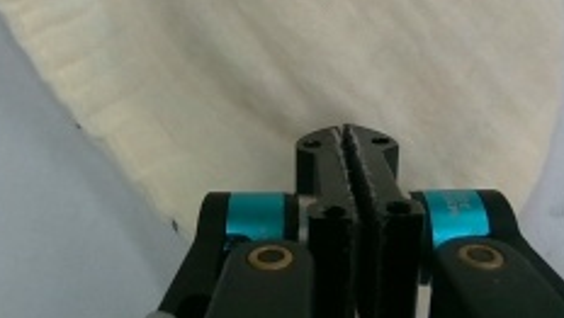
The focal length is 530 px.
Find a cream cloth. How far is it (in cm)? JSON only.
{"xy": [246, 3], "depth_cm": 11.9}
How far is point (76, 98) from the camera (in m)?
0.126
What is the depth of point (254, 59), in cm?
11.2
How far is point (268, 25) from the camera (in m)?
0.115
